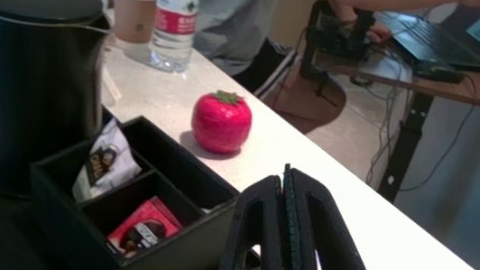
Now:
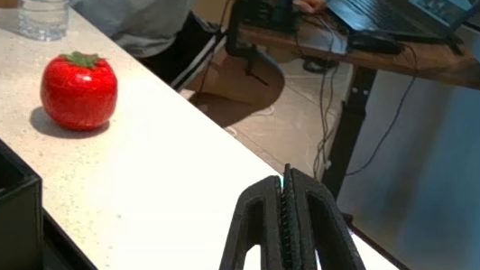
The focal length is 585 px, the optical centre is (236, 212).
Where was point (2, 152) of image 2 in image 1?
[211, 176]
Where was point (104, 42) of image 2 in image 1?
[216, 73]
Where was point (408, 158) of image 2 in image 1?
[457, 175]
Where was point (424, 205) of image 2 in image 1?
[471, 219]
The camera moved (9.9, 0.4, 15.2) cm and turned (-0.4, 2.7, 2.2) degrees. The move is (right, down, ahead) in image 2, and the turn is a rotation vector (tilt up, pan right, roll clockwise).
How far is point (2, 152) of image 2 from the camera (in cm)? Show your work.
In image 1: (211, 176)
Lens distortion: small
Corrected for the turn = (211, 176) rotated by (0.4, -2.7, -2.2) degrees = (182, 173)
Parallax in x = 182 - 2 = 180 px
Pixels from centre = 182 - 236 = -54 px
Depth = (focal length * move right - pixels from centre * move ahead) / parallax = (585 * 9.9 - (-54) * 15.2) / 180 = (5791.5 - (-820.8)) / 180 = 6612.3 / 180 = 36.7 cm
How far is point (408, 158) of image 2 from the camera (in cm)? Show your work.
In image 1: (457, 175)
Lens distortion: small
Corrected for the turn = (457, 175) rotated by (0.4, -2.7, -2.2) degrees = (425, 164)
Parallax in x = 425 - 408 = 17 px
Pixels from centre = 425 - 236 = 189 px
Depth = (focal length * move right - pixels from centre * move ahead) / parallax = (585 * 9.9 - 189 * 15.2) / 17 = (5791.5 - 2872.8) / 17 = 2918.7 / 17 = 171.7 cm
